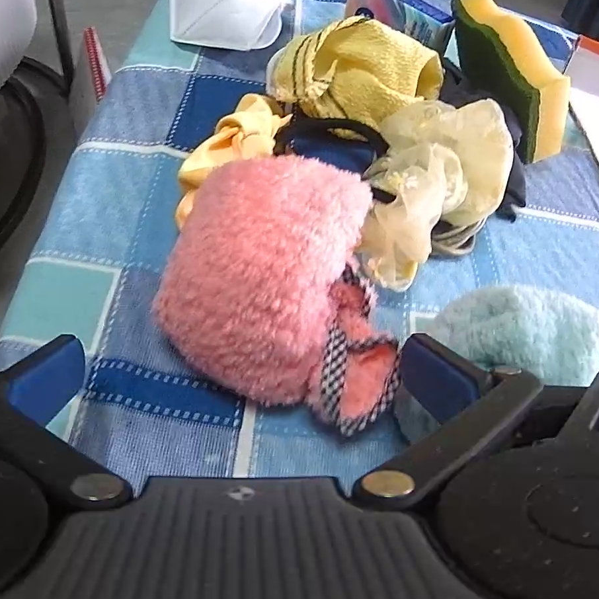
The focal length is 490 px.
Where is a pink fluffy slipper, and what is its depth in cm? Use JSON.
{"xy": [267, 278], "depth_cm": 13.2}
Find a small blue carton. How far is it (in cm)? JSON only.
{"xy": [399, 4], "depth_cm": 27.7}
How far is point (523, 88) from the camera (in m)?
0.221
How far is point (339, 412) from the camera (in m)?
0.144
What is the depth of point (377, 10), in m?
0.291
